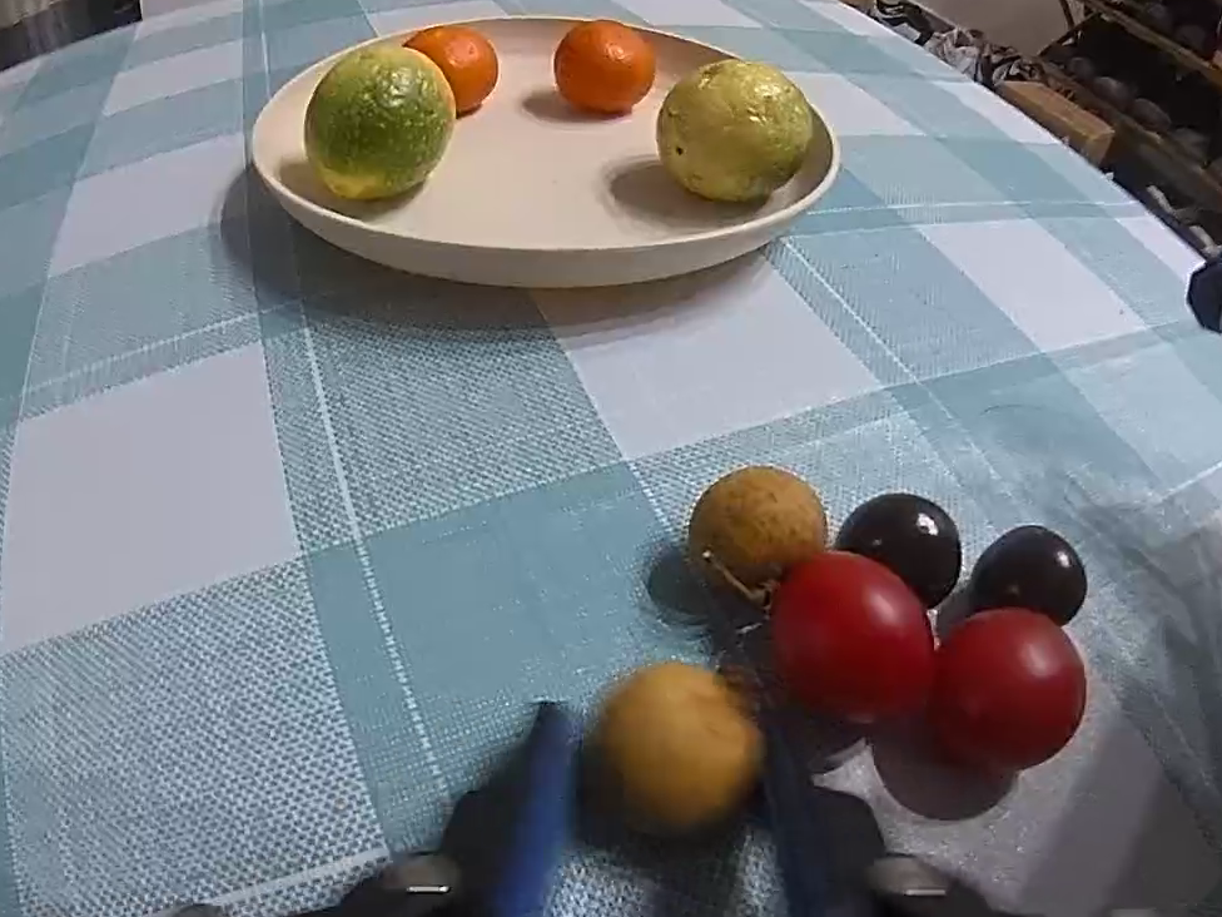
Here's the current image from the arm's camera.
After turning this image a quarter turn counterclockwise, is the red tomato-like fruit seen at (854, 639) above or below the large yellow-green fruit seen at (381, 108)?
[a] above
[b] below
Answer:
a
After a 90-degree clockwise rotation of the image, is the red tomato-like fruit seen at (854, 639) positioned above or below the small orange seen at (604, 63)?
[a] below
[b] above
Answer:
a
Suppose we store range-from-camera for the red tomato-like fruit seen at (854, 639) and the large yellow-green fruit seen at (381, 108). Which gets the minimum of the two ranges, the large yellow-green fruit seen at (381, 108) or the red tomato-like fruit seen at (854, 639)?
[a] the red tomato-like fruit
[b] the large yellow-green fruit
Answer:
a
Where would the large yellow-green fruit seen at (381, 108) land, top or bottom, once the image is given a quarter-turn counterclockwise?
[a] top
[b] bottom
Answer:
b
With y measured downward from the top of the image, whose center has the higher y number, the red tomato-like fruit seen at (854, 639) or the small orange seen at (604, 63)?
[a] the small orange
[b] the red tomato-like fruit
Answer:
b
